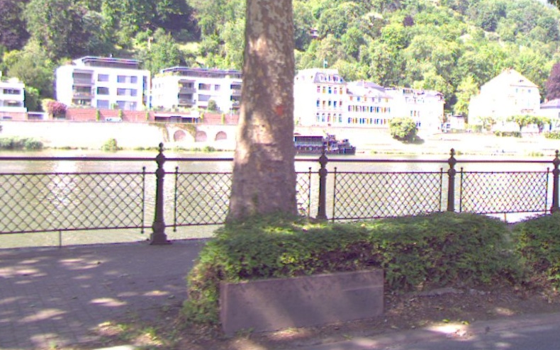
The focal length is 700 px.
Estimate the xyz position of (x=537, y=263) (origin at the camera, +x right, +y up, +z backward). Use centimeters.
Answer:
(279, -91, -742)

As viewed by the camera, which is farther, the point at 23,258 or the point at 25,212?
the point at 25,212

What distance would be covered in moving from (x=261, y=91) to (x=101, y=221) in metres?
3.80

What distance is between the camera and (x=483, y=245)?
6.89 meters

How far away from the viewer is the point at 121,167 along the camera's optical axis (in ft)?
30.7

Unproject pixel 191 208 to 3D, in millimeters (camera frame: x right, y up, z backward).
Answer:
(-1225, -446, -9891)

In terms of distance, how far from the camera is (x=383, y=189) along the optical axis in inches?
439

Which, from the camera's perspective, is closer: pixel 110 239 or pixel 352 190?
pixel 110 239

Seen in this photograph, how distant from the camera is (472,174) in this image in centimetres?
1199

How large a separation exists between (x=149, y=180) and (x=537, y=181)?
7211mm

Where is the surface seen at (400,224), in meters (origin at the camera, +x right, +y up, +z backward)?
(1.13, -0.44, -6.45)

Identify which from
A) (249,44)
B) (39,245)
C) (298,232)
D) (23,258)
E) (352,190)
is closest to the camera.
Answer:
(298,232)

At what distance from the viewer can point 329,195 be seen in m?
10.7

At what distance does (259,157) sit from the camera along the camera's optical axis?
21.4 feet

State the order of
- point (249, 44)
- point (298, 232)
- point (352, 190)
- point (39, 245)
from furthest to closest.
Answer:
1. point (352, 190)
2. point (39, 245)
3. point (249, 44)
4. point (298, 232)

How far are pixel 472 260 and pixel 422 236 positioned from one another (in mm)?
607

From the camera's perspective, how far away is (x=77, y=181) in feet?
29.8

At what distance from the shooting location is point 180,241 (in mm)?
9265

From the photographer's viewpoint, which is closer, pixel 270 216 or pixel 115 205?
pixel 270 216

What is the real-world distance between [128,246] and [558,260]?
5.01m

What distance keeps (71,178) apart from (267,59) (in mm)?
3740

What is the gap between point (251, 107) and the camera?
21.2ft

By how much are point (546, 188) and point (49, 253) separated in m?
8.83
